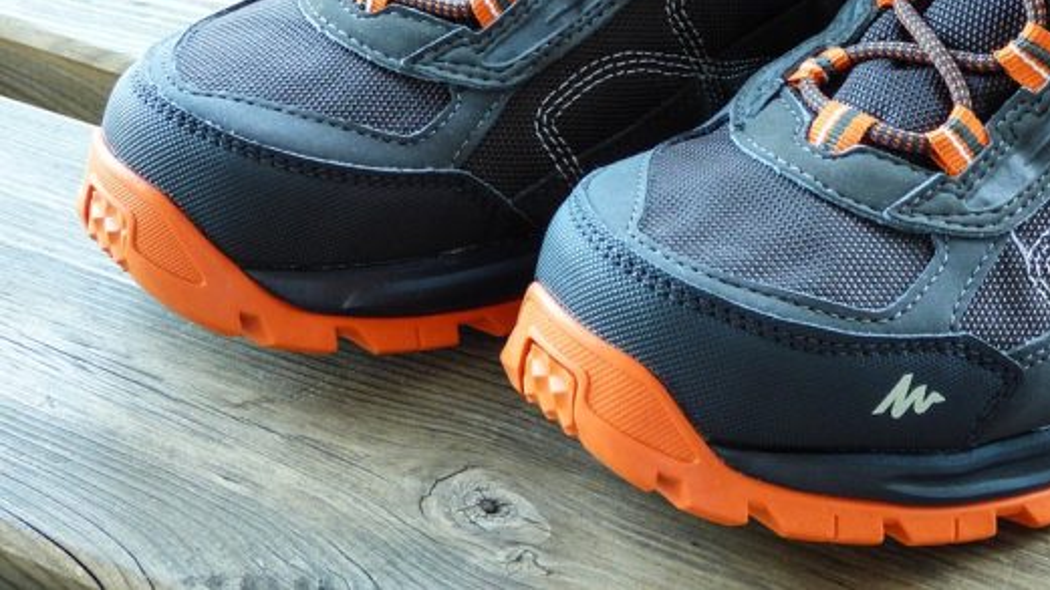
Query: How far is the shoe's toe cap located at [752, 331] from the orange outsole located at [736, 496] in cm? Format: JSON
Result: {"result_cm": 3.9}
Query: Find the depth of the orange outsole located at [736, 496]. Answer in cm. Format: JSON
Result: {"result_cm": 52.4}
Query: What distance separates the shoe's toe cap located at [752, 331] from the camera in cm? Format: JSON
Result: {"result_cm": 51.5}
